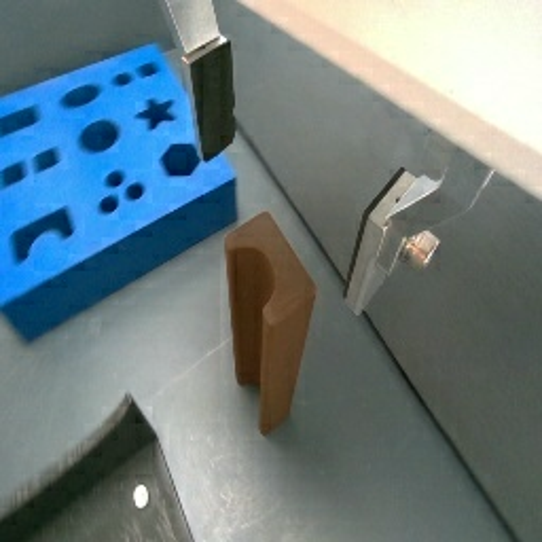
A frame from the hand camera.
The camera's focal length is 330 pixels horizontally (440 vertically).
Prompt: Distance, the spot at pixel column 305, row 303 to the spot at pixel column 43, row 77, in inches? Roughly is fine.
Response: 19 in

Prompt: Depth of the spot at pixel column 161, row 492 from the viewer, in inches? Roughly is fine.
Response: 10 in

Prompt: Distance of the spot at pixel column 132, row 229 from the lens, in inches? Roughly is fine.
Response: 12 in

Prompt: Please tell me the depth of the spot at pixel column 305, row 246 as seen from the camera. Report lengths in inches. Roughly is fine.
Response: 14 in

Prompt: Judging from the image, how far is the spot at pixel column 464, row 253 from the spot at pixel column 161, row 492, in inches? Roughly is fine.
Response: 11 in

Prompt: Is the spot at pixel column 43, row 77 at a shallower depth than the spot at pixel column 464, row 253? True or false?
Response: False

Prompt: What distance is the spot at pixel column 305, row 303 from the camera at, in inches? Roughly is fine.
Response: 6 in

Prompt: If you stretched a string from the spot at pixel column 132, row 229 straight to the spot at pixel column 305, row 246, how long would it be, in inches? Roughly is fine.
Response: 7 in

